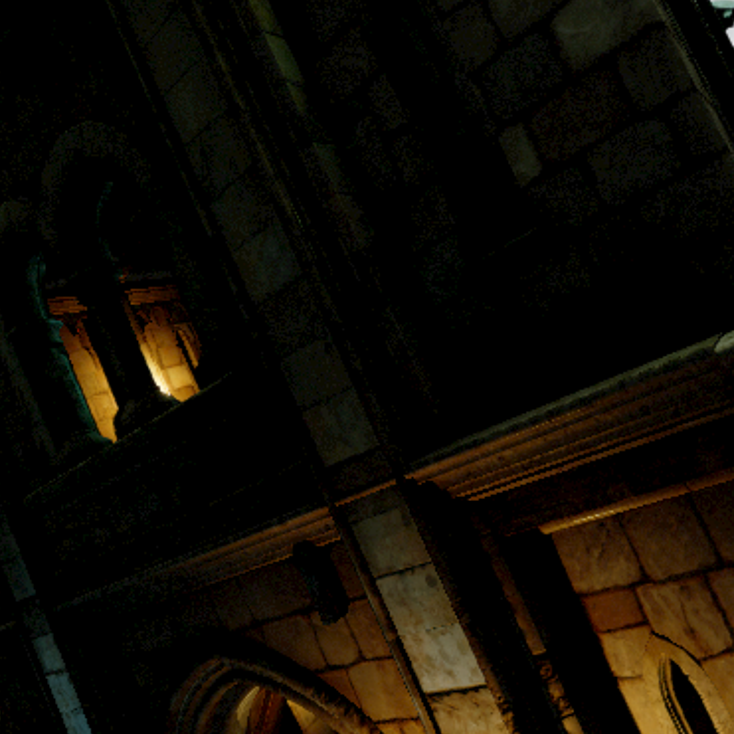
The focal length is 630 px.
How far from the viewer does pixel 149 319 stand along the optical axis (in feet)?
47.8

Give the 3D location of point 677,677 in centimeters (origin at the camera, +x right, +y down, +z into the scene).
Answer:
(162, 161, 319)

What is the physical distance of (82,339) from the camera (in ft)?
44.1

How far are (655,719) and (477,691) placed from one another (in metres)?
0.92

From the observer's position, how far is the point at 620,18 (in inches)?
98.4

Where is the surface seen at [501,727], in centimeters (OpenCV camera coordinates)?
(69, 178, 320)

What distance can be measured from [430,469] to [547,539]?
30.8 inches

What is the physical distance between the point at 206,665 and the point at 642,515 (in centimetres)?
327

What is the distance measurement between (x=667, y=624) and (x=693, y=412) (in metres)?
1.21

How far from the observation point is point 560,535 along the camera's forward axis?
3.25 meters

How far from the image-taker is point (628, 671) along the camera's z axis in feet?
10.4

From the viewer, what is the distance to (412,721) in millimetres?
3800

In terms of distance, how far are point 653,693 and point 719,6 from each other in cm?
1088

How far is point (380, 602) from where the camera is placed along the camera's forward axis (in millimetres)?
3491

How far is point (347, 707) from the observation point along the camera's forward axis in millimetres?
4048

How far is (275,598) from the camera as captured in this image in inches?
169

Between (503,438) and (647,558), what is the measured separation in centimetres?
99

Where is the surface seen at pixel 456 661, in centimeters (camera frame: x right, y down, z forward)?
(48, 148, 329)
